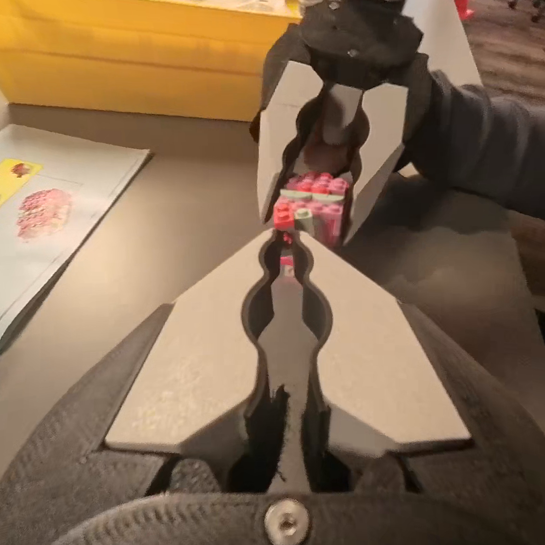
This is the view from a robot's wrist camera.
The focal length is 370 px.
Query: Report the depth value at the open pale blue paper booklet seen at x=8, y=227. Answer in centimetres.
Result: 25.5 centimetres.
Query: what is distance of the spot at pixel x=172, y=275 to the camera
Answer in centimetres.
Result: 24.3 centimetres.
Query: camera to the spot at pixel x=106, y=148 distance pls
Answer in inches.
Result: 12.7 inches.
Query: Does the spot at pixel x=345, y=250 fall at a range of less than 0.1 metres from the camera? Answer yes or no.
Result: No.
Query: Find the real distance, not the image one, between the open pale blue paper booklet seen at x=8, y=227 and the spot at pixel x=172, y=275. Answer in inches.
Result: 4.5 inches.
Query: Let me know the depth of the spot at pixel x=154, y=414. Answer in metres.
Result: 0.070 metres.
